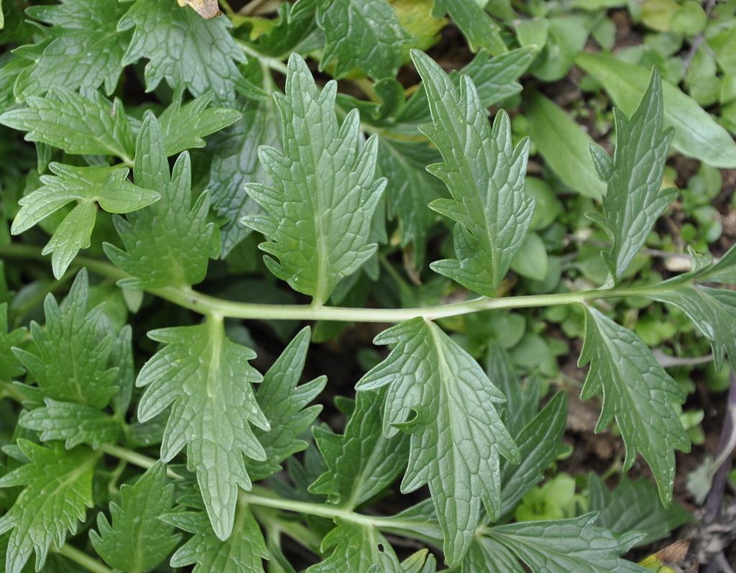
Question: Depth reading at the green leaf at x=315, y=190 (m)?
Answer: 0.24m.

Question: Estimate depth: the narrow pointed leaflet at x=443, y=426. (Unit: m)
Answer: 0.23m.

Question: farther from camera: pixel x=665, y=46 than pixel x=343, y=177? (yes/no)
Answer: Yes.

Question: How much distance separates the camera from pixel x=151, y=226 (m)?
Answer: 0.24m.

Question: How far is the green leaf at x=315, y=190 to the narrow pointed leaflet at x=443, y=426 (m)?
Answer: 0.07m.

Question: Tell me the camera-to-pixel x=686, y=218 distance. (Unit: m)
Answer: 0.31m.

